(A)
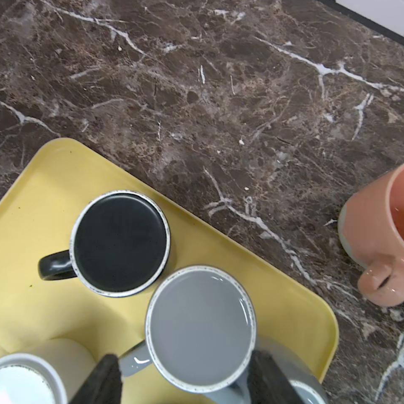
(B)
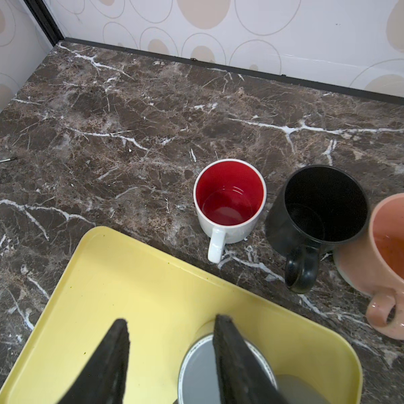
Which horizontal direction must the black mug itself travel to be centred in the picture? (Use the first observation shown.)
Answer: Right
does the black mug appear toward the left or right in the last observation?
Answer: Right
